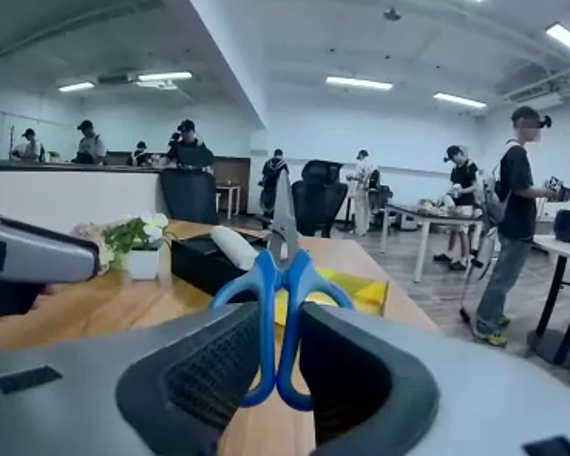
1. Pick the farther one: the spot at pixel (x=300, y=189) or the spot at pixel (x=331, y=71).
the spot at pixel (x=331, y=71)
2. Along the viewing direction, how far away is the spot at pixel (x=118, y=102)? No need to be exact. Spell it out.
four hundred thirty-one centimetres
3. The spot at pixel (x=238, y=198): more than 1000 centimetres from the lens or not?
no
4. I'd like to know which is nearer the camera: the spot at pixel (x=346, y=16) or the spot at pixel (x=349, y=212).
the spot at pixel (x=346, y=16)
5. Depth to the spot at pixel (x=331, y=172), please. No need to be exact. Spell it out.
one hundred fifty-seven centimetres
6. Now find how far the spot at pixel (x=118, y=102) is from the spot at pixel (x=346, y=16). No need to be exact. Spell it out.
five hundred twenty-five centimetres
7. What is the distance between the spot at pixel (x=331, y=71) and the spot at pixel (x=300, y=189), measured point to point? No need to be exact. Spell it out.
three hundred ninety-six centimetres
